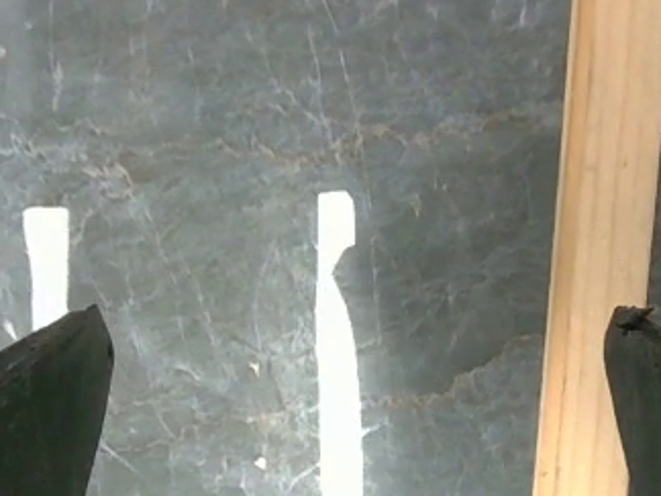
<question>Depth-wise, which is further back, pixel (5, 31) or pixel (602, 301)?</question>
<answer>Pixel (5, 31).</answer>
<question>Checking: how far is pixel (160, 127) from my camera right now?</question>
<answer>224mm.</answer>
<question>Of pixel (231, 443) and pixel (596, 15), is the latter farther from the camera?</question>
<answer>No.</answer>
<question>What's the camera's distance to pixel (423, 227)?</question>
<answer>204mm.</answer>
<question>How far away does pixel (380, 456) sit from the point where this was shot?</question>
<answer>212mm.</answer>
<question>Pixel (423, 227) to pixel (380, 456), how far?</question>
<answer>56mm.</answer>
